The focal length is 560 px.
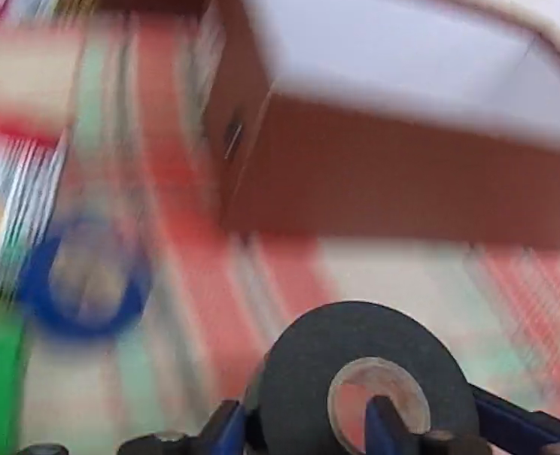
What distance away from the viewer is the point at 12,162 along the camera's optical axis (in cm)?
24.5

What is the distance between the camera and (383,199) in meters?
0.29

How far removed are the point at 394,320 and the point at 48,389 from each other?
14.0 centimetres

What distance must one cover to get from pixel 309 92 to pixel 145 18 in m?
0.29

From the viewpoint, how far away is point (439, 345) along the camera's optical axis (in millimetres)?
173

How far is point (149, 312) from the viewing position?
25.0 centimetres

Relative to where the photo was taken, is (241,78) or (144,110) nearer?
(241,78)

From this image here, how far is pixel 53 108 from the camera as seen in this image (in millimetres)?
336

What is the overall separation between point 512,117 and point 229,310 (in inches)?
13.13

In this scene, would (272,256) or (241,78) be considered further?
(272,256)

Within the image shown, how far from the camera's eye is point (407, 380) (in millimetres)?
164

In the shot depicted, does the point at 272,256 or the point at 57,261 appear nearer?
the point at 57,261

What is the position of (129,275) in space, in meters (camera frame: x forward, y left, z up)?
(0.242, 0.067, -0.021)

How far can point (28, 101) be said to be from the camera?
1.095 feet

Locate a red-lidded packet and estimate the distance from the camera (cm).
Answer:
(10, 172), 24.2 cm

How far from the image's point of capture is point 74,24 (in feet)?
1.37

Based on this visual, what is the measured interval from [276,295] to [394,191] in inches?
3.17

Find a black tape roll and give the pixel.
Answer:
(363, 398)

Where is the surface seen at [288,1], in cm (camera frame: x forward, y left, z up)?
(37.5, -0.5, 16.0)

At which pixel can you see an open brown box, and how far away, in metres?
(416, 127), 0.248 metres

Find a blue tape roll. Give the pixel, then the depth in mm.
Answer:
(85, 285), 224 mm
